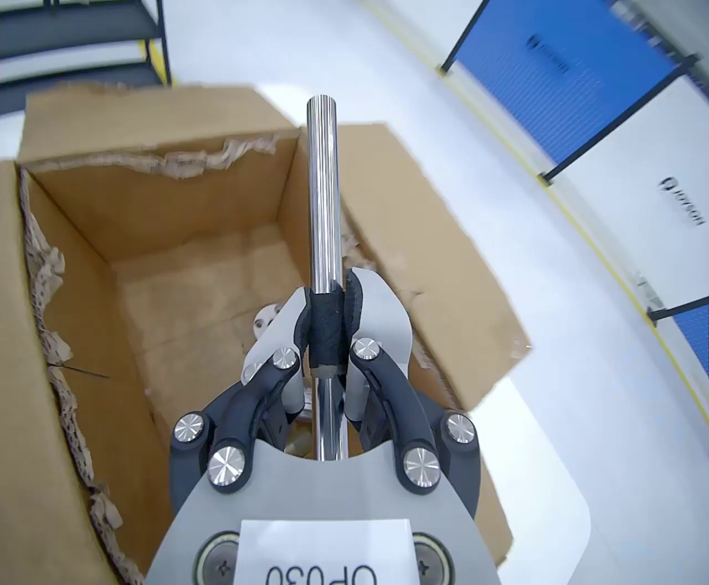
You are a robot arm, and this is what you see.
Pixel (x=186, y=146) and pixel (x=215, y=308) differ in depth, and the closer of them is pixel (x=186, y=146).
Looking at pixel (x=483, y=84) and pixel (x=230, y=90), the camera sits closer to pixel (x=230, y=90).
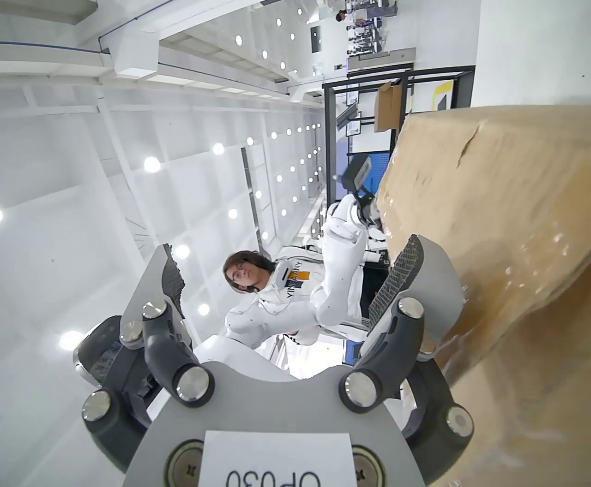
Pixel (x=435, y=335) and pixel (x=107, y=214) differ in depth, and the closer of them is pixel (x=435, y=335).
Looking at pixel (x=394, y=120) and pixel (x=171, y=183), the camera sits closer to pixel (x=394, y=120).
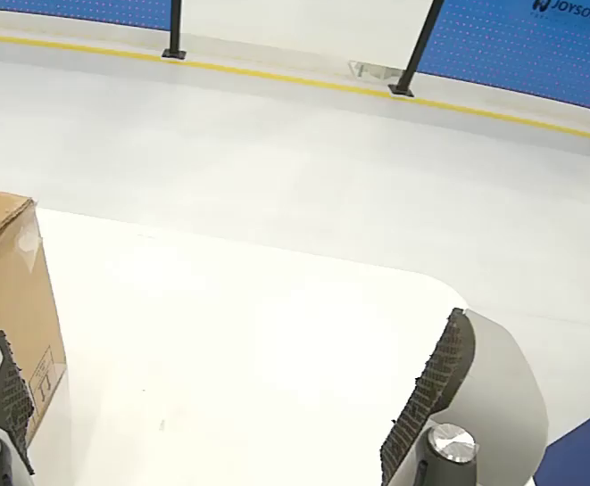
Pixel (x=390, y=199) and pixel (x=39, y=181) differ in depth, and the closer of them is pixel (x=39, y=181).
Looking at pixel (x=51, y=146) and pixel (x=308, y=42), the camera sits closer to pixel (x=51, y=146).
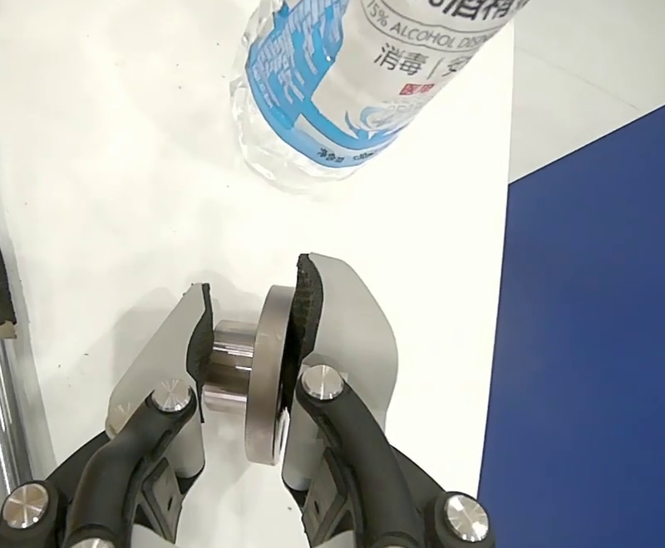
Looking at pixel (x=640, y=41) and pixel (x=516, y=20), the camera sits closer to pixel (x=516, y=20).
